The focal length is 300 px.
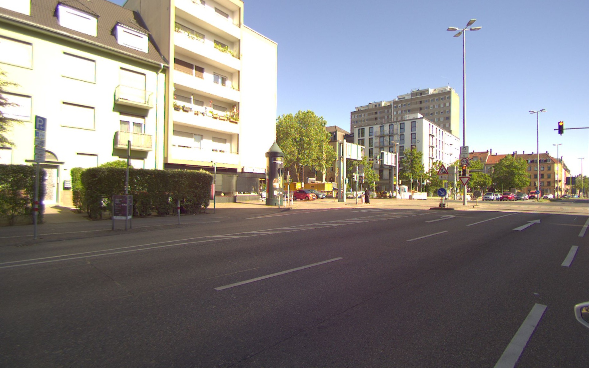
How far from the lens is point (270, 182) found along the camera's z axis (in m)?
25.8

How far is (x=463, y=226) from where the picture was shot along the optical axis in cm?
1082

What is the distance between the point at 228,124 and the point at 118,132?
29.7ft

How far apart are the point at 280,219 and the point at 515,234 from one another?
846 centimetres

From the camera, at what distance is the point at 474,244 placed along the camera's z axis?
25.2ft

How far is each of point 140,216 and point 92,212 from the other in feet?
6.58

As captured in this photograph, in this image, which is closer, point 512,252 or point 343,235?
point 512,252

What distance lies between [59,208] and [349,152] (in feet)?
96.9

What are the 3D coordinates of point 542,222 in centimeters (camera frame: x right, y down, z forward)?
(1012, 142, 1244)

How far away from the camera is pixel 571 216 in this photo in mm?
14623

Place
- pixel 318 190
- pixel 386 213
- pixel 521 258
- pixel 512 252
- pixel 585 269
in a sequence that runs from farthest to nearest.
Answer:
pixel 318 190
pixel 386 213
pixel 512 252
pixel 521 258
pixel 585 269

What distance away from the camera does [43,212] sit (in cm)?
1483

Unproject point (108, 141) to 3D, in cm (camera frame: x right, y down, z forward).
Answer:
(-1276, -288, 2046)

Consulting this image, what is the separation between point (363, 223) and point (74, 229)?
10482 millimetres

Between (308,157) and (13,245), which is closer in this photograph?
(13,245)

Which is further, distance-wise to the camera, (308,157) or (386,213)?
(308,157)

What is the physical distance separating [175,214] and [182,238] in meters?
8.69

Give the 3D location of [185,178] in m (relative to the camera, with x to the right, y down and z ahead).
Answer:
(-6.18, -0.43, 16.77)

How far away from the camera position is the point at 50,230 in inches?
406

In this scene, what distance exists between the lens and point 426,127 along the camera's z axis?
75309 mm

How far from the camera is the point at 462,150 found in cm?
2473

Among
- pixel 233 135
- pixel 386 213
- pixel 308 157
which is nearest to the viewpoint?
pixel 386 213

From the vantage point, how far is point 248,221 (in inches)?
504
